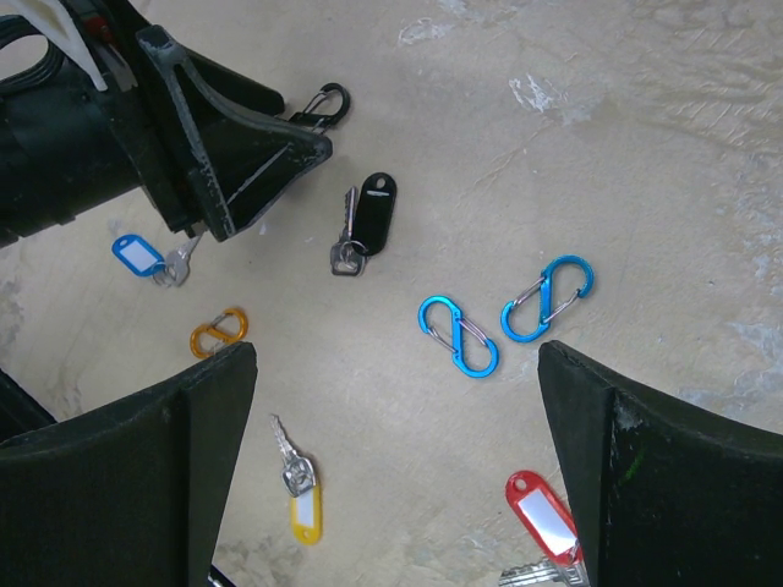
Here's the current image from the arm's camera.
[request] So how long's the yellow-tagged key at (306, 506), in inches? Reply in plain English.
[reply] Approximately 1.3 inches.
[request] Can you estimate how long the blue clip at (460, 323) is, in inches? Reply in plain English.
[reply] Best guess, 2.0 inches.
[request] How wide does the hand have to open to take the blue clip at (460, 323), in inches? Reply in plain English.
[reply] About 0.8 inches, judging by the image.
